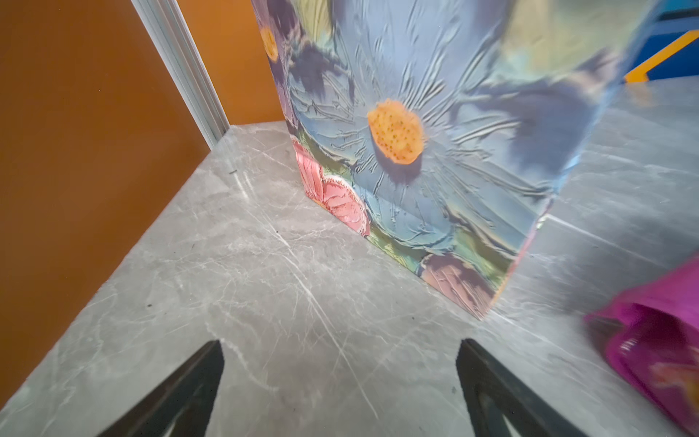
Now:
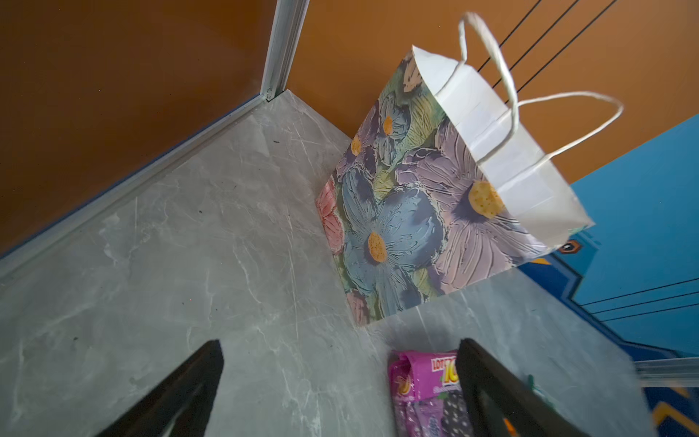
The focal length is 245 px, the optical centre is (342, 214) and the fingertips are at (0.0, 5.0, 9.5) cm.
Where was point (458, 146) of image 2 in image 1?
out of view
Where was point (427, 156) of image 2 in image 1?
out of view
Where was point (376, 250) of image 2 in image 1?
[398, 137]
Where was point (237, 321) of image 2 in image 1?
out of view
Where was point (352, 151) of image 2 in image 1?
[272, 56]
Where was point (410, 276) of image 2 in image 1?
[494, 82]
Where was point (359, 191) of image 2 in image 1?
[308, 81]
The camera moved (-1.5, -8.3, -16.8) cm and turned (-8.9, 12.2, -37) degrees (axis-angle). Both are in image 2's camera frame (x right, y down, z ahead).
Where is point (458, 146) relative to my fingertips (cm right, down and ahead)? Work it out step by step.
Same point in image 1: out of view, so can't triangulate
Depth ≈ 19.6 cm
Right of the camera ≈ 9.3 cm
Down from the camera ≈ -5.1 cm
From the fingertips = (right, down, depth) - fingertips = (9.3, -5.1, 19.6) - (0.0, 5.0, 9.5) = (9.3, -10.1, 10.1) cm
Would the fingertips close on that exact spot? no
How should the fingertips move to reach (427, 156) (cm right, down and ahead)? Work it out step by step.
Same point in image 1: out of view, so can't triangulate
Depth ≈ 22.2 cm
Right of the camera ≈ 7.7 cm
Down from the camera ≈ -5.0 cm
From the fingertips = (right, down, depth) - fingertips = (7.7, -5.0, 22.2) - (0.0, 5.0, 9.5) = (7.7, -10.0, 12.7) cm
Would the fingertips close on that exact spot? no
